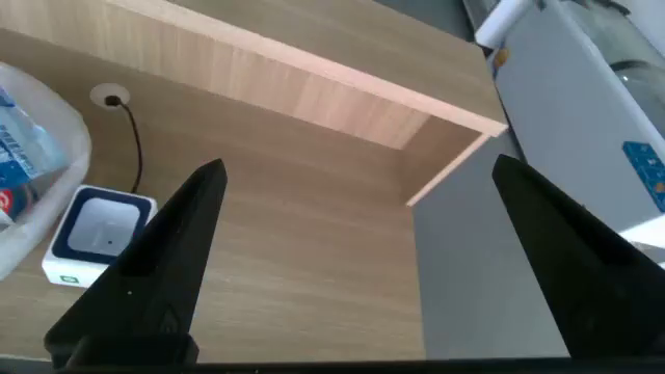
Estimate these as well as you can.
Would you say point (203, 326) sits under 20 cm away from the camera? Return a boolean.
false
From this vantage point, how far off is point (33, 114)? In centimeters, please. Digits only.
40.5
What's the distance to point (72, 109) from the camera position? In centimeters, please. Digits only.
45.6
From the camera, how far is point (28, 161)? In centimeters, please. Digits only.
37.2
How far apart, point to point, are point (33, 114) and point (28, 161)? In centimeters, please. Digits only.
7.3
